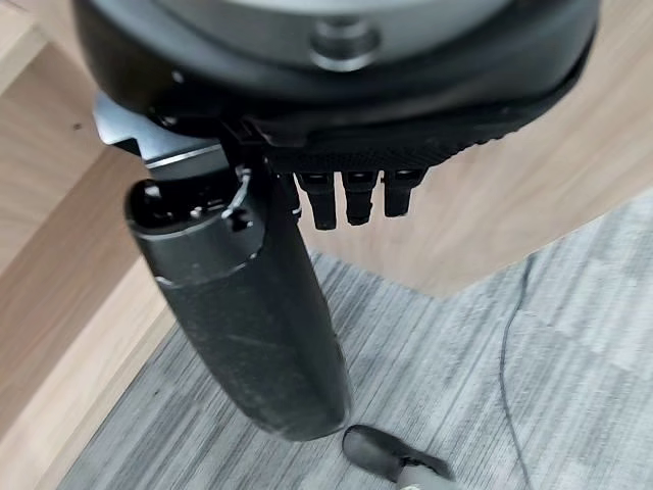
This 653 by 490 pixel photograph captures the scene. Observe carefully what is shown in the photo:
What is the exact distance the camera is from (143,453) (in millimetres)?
628

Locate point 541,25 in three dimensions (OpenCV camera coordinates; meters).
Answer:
(0.031, -0.033, 0.044)

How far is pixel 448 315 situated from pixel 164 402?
642 mm

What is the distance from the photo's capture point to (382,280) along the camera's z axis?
2.285ft

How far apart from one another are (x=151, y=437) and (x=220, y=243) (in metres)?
0.76

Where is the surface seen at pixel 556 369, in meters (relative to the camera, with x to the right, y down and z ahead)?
(0.505, 0.249, 0.675)

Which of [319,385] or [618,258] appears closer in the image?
[319,385]

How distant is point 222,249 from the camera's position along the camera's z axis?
0.231ft

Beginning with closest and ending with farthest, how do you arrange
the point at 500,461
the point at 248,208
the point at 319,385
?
the point at 248,208
the point at 319,385
the point at 500,461

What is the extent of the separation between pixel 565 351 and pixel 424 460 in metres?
0.40

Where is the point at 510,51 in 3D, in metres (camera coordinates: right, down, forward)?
(0.028, -0.031, 0.046)

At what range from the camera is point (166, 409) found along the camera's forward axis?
0.65 metres

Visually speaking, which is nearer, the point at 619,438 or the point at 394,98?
the point at 394,98

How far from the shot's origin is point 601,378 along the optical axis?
67.5 centimetres

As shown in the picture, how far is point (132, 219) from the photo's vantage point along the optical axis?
7.1cm

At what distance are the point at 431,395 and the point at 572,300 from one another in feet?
1.35

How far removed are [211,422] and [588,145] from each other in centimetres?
73.8

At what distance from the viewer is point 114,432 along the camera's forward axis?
0.64m

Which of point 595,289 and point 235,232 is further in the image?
point 595,289

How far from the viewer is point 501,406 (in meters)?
0.65

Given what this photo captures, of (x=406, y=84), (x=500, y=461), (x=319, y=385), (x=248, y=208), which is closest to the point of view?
(x=406, y=84)

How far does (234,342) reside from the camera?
8.8 centimetres

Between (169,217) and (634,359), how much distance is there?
99.3cm
